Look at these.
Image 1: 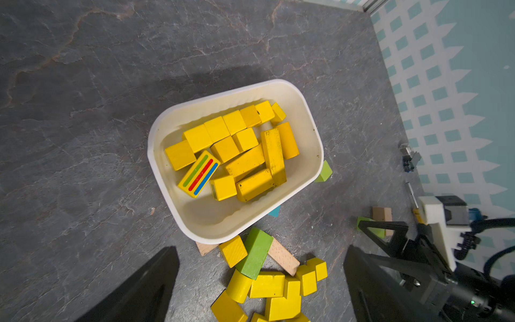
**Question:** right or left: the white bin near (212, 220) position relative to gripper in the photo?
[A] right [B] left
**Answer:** B

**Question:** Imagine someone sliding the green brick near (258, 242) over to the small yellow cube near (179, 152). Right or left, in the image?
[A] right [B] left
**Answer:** B

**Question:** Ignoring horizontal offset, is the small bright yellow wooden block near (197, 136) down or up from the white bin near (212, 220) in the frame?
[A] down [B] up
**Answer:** B

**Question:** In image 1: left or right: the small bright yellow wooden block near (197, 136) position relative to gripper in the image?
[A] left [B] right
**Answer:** A

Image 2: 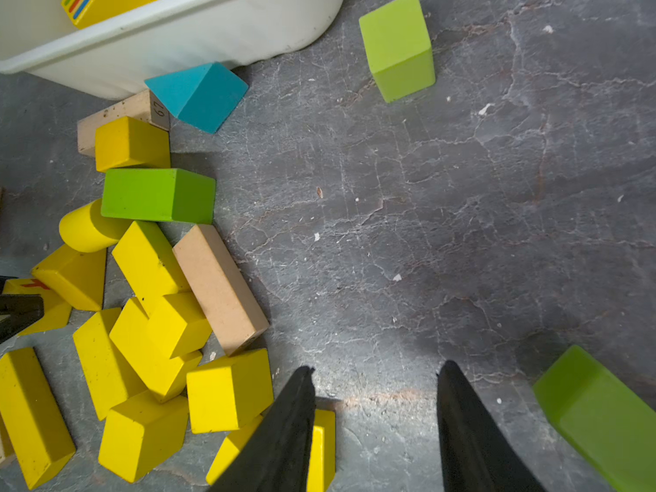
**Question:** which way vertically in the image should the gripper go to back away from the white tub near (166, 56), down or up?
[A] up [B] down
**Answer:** B

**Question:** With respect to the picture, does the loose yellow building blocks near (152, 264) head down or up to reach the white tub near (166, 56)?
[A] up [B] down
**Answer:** A

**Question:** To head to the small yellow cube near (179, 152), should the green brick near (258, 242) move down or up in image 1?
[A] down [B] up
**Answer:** B

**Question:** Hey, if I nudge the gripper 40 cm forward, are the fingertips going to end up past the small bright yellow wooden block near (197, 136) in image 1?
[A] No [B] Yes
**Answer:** B

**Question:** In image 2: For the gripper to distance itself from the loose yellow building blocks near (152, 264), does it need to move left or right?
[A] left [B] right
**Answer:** B

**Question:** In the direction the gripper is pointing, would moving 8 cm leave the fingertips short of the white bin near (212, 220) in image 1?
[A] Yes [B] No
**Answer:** A

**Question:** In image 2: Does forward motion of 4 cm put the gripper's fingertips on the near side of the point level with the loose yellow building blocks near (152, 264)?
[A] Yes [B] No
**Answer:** A

